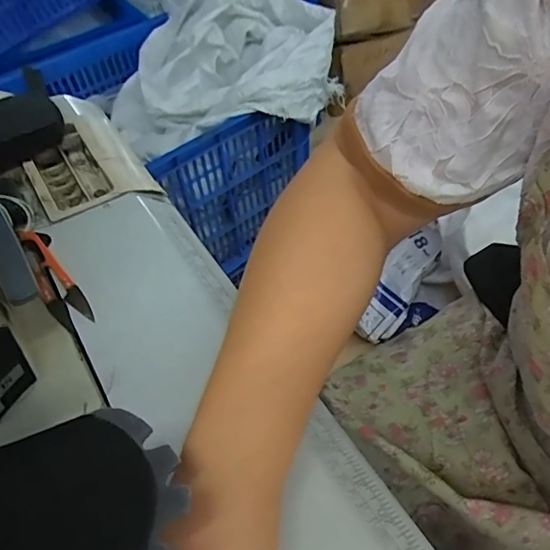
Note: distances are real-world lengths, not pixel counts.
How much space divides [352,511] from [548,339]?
147mm

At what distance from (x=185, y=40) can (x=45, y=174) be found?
0.44 metres

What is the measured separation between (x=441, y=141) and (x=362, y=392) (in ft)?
0.92

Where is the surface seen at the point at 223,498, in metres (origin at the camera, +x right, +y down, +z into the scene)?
(-0.024, 0.104, 0.224)

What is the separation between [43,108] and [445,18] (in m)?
0.41

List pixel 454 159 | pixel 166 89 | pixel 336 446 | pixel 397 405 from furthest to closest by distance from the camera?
pixel 166 89, pixel 397 405, pixel 336 446, pixel 454 159

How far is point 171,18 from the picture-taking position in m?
0.96

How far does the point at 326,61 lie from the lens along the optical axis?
2.685ft

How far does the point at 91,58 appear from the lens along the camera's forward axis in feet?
3.22

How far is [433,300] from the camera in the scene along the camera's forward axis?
1.12m

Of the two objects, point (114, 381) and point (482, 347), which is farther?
point (482, 347)

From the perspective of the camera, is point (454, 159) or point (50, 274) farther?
point (50, 274)

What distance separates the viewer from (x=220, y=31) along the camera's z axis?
2.760 feet

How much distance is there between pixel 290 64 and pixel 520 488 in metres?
0.67

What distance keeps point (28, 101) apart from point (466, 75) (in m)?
0.45

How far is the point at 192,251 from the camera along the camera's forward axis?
1.378ft

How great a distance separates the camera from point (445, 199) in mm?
279

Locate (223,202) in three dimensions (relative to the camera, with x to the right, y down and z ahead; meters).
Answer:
(-0.087, -0.123, 0.854)

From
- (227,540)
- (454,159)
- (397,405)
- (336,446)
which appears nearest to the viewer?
(227,540)

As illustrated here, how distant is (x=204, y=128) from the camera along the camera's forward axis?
74.5 cm

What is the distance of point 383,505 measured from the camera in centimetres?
28.4

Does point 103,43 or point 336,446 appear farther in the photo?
point 103,43

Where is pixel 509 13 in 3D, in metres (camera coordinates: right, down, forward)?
(0.104, -0.115, 0.216)
